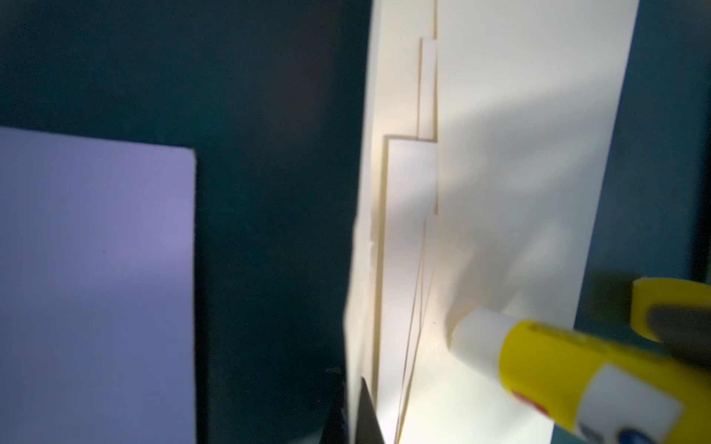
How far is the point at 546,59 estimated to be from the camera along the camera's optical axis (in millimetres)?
101

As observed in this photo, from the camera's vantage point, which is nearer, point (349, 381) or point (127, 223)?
point (127, 223)

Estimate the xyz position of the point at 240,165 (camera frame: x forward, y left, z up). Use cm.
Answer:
(7.8, 3.5, 2.1)

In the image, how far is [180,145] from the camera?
0.073 meters

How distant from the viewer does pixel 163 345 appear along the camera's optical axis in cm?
7.8

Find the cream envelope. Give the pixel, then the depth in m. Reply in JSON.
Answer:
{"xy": [500, 154], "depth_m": 0.100}

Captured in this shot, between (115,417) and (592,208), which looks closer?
(115,417)

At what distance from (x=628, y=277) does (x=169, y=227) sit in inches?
8.31

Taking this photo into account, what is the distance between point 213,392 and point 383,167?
0.092 m

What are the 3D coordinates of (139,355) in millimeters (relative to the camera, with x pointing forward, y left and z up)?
(77, 66, -35)

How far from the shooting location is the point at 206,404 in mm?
84

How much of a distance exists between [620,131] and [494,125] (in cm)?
7.5

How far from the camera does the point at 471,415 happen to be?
4.41 inches

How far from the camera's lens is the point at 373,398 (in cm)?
9.6

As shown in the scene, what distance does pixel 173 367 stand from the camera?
0.080 meters

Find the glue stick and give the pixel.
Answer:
(557, 366)

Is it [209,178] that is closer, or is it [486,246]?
[209,178]

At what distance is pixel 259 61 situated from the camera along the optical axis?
0.075m
